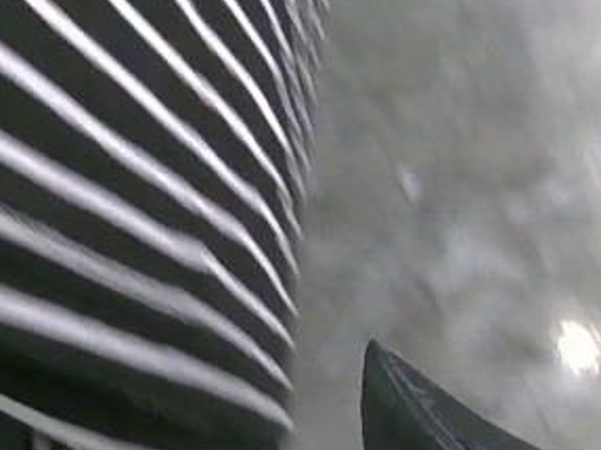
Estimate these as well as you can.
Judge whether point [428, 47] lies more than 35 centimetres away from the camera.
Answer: No.
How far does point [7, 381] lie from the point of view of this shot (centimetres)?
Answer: Maybe 10.9 centimetres.
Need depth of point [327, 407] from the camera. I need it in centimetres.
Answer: 24.9 centimetres, roughly.
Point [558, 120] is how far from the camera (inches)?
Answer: I'd say 9.6 inches.
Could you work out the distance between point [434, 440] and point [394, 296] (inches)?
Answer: roughly 5.9 inches
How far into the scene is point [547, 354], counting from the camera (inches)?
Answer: Around 8.9 inches.
